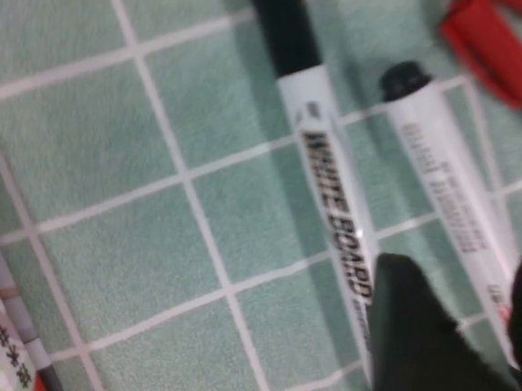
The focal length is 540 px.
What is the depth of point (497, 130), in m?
0.18
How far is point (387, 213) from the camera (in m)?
0.18
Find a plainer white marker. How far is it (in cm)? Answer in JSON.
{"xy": [452, 201], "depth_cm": 16.6}
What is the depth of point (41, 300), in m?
0.17
